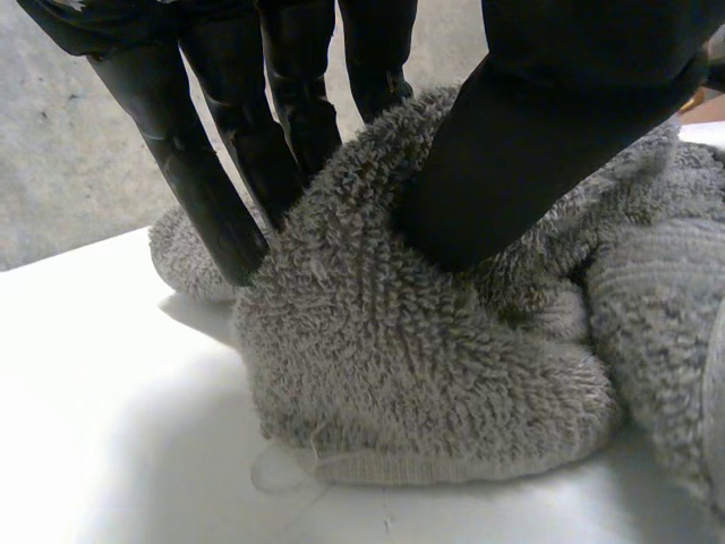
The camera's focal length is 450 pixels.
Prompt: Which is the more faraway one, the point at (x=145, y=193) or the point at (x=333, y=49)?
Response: point at (x=333, y=49)

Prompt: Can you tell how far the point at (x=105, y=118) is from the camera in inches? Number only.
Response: 21.2

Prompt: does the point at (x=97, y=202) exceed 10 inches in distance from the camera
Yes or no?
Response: Yes

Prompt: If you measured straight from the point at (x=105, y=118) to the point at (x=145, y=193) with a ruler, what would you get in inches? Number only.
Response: 3.9

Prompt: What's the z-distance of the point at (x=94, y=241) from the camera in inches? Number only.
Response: 21.4

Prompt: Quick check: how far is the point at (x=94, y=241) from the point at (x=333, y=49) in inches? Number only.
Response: 19.5

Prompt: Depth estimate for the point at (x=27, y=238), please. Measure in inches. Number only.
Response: 19.6

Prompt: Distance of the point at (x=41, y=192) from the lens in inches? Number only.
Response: 19.8

